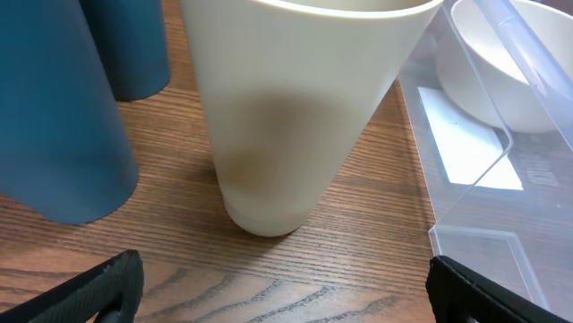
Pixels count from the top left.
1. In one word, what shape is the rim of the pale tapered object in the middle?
Round
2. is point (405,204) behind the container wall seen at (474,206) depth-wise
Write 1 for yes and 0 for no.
1
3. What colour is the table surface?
The table surface is brown.
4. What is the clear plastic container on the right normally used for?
Holding or storing things
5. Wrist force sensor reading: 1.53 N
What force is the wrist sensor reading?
1.53 N
